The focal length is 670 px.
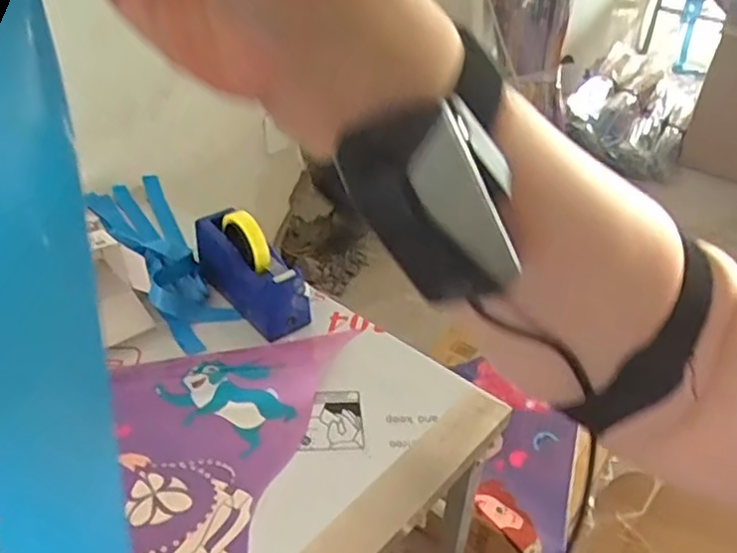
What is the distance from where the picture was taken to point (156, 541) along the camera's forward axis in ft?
2.200

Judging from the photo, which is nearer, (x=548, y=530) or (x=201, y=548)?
(x=201, y=548)

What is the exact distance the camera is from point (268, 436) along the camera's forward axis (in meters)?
0.777

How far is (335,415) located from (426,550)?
47.2 cm

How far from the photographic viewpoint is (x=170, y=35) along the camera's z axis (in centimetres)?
19.9

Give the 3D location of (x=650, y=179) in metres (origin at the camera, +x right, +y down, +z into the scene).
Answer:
(0.877, -0.301, 2.089)

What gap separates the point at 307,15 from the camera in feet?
0.591

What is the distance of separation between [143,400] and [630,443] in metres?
0.641

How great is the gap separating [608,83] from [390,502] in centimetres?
181.1

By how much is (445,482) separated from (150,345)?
0.430 meters

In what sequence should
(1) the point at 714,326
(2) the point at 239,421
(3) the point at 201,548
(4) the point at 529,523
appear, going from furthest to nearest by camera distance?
(4) the point at 529,523 → (2) the point at 239,421 → (3) the point at 201,548 → (1) the point at 714,326

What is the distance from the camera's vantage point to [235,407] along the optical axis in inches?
31.81

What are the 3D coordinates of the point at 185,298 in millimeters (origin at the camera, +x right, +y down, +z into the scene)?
(-249, 30, 915)

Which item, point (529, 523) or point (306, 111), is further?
point (529, 523)

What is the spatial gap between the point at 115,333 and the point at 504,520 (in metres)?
0.649

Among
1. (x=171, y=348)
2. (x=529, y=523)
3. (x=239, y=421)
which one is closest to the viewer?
(x=239, y=421)

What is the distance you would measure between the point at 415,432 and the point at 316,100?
63.4cm

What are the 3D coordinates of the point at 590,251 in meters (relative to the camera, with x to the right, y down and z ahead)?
(0.084, -0.010, 0.255)

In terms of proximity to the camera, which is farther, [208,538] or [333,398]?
[333,398]

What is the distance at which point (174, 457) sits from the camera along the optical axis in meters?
0.755

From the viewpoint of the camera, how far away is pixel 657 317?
27.2 centimetres

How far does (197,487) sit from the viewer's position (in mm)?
722

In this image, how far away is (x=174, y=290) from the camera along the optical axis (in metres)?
0.914
